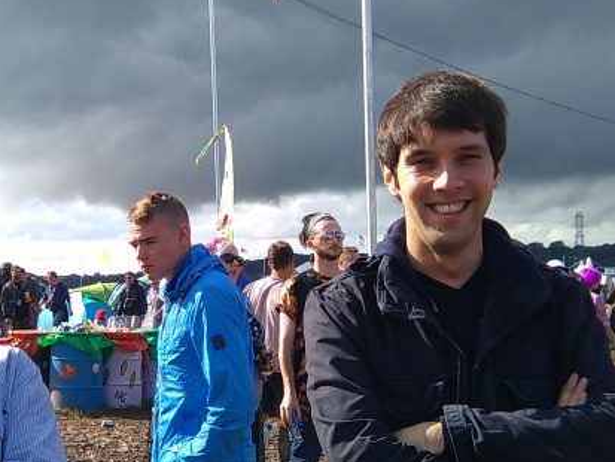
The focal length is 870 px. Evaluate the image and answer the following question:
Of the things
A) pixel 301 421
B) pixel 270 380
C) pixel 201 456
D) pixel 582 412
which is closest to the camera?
pixel 582 412

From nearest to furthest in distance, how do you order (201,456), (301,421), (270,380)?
1. (201,456)
2. (301,421)
3. (270,380)

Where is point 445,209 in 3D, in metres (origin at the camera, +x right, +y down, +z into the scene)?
(0.30, -0.04, 2.02)

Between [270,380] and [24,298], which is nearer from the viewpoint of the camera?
[270,380]

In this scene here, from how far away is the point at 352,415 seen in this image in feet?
6.35

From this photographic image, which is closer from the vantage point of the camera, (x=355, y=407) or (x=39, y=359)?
(x=355, y=407)

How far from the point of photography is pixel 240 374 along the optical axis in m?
3.23

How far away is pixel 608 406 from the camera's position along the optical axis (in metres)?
1.97

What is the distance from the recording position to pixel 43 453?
155 cm

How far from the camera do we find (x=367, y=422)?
1925 millimetres

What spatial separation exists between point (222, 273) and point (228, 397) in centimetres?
58

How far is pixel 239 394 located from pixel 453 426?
1447mm

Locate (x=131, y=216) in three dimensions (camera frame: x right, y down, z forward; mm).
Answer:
(-755, -64, 3678)

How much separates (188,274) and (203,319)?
0.89 feet

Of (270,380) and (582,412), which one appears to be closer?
(582,412)

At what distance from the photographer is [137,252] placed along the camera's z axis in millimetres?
3669

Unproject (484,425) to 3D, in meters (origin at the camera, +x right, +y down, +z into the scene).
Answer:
(0.35, 0.40, 1.84)

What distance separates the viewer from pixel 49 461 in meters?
1.55

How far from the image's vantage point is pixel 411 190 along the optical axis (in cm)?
206

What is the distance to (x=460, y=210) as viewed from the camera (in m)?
2.03

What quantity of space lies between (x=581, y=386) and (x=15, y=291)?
785 inches

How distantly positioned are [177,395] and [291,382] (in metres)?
1.64

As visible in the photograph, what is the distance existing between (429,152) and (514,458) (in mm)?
687
